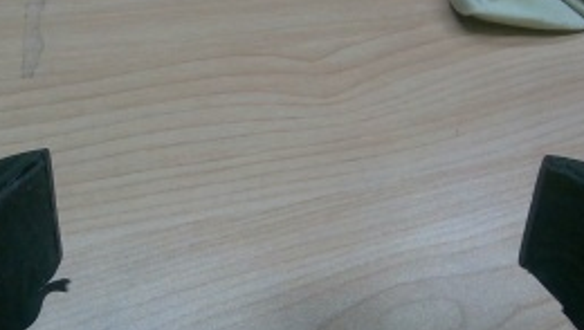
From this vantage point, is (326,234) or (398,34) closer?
(326,234)

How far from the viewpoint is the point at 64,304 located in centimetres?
12.7

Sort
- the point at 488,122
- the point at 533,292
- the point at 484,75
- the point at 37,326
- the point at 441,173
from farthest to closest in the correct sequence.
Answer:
the point at 484,75 → the point at 488,122 → the point at 441,173 → the point at 533,292 → the point at 37,326

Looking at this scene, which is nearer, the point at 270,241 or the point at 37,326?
the point at 37,326

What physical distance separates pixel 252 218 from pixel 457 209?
0.065 metres

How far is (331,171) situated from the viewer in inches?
6.62

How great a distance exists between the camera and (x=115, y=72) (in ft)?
0.653

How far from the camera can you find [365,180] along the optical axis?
16.7 cm

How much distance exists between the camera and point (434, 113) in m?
0.194

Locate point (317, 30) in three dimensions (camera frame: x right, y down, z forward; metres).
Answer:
(0.012, -0.064, 0.232)

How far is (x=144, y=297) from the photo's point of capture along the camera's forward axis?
0.130 meters

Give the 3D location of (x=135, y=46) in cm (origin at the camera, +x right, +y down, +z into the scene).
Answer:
(-7.1, -5.4, 21.4)

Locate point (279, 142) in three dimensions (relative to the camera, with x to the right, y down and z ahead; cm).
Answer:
(-0.5, -0.8, 17.6)

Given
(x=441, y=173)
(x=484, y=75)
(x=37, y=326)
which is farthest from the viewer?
(x=484, y=75)

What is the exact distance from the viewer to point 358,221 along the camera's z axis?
15.4cm

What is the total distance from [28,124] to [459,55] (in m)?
0.183

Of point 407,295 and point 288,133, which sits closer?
point 407,295

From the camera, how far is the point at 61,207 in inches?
5.85

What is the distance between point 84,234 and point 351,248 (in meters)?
0.080

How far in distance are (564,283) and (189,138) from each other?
0.124 m

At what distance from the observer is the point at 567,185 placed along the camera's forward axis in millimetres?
85

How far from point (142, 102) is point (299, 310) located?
0.341ft

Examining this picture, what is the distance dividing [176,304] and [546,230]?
0.089m
